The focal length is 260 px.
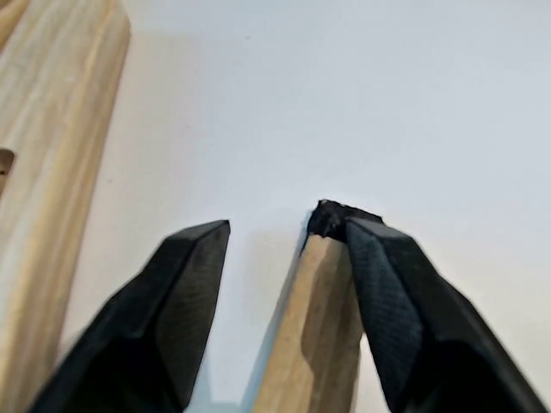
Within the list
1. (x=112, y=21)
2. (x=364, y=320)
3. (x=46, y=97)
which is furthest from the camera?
(x=112, y=21)

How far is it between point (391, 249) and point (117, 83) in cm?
15.1

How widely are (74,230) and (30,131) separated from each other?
3.9 centimetres

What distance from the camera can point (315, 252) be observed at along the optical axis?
9.7cm

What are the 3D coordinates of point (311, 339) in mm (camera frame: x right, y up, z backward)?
(10, -40, -85)

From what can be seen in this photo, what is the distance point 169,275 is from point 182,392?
0.03 m

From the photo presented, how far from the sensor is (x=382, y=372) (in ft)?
0.23

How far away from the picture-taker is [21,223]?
8.3 cm

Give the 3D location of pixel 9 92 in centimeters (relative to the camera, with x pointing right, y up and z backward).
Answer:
(-10.4, 4.8, -9.8)

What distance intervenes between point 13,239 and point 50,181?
0.074ft

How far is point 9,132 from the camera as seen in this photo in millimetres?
93

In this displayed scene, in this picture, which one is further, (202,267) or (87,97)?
(87,97)

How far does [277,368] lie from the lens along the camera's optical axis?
0.08m

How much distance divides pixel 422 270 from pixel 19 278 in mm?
114

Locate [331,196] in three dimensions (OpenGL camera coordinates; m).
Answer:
(0.023, 0.010, -0.117)

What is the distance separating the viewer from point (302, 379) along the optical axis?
8.2cm

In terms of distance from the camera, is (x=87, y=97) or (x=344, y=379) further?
(x=87, y=97)

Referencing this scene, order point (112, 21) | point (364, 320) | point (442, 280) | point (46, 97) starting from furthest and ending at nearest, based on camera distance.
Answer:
point (112, 21) → point (46, 97) → point (364, 320) → point (442, 280)

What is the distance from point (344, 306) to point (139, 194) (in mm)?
99

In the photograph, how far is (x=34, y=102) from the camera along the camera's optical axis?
0.10 m

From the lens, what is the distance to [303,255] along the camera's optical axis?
94 millimetres

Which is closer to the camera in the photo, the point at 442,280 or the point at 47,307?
the point at 442,280

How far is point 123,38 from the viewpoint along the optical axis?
138 mm
